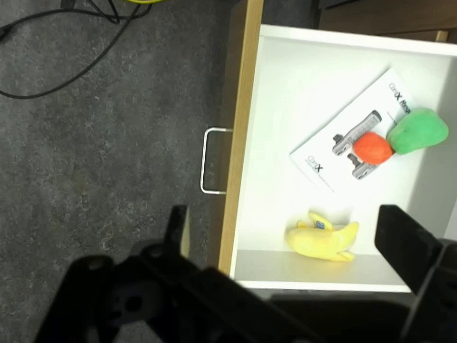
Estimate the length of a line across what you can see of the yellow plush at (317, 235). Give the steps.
True span ~ 11.0 cm
Edge pixels: (289, 229), (352, 244)
Span in pixels = sqrt((352 - 289)**2 + (244 - 229)**2) = 65 px
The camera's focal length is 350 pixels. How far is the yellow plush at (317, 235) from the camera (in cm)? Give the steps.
Distance = focal length * true span / span in pixels = 350 * 11.0 / 65 = 59.2 cm
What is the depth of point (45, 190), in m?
1.316
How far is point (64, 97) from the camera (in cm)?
121.2
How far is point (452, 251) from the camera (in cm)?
11.5
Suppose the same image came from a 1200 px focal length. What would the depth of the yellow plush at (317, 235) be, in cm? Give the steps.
Distance = focal length * true span / span in pixels = 1200 * 11.0 / 65 = 203.1 cm
